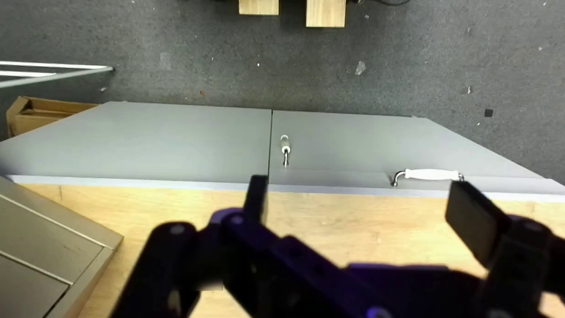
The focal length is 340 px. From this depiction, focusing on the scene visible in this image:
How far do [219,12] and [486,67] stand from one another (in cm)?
112.4

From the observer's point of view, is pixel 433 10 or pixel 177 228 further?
pixel 433 10

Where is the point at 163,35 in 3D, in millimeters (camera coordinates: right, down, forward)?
(-471, -488, 1348)

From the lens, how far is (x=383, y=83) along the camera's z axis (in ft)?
4.662

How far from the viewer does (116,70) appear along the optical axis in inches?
54.53

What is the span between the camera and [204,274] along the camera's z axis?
4.50 inches

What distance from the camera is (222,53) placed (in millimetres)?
1371

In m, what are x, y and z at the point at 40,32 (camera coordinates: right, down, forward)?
(-0.948, -0.494, 1.343)

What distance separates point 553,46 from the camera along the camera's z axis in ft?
4.561

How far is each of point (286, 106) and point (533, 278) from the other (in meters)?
1.382

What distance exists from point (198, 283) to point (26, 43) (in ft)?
5.443

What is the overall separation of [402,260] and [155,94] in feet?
3.853

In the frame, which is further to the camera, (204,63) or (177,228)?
(204,63)

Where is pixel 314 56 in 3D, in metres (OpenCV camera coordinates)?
(0.133, -0.419, 1.383)

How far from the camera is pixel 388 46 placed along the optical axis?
1.378m

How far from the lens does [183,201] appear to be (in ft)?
1.958

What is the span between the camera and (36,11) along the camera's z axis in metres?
1.320

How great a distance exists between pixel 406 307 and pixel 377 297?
1.2 centimetres

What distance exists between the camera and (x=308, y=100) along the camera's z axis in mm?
1433

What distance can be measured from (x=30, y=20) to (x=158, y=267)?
1.653m

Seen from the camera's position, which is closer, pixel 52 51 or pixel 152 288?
pixel 152 288
